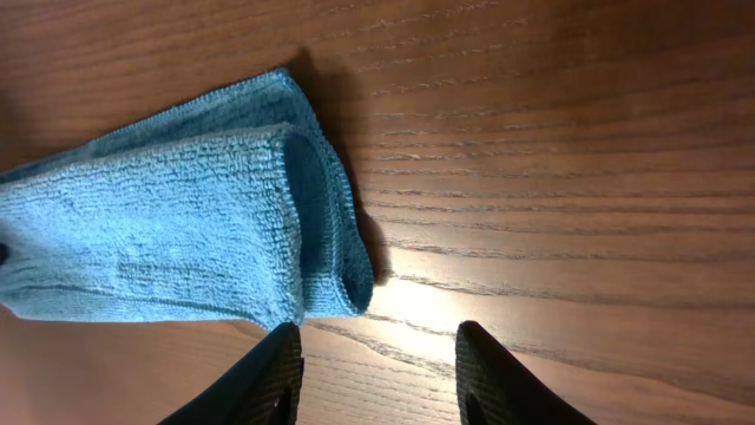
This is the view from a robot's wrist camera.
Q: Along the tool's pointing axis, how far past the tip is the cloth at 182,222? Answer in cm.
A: 8.0 centimetres
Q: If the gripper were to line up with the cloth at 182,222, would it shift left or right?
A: left
